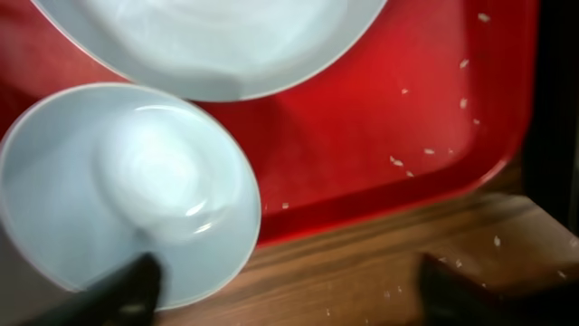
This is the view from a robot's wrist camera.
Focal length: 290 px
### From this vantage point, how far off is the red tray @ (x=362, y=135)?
I'd estimate 0.18 metres.

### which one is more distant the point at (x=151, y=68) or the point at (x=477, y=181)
The point at (x=477, y=181).

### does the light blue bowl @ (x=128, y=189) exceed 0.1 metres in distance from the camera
yes

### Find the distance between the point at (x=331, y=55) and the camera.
Its depth is about 0.16 metres.

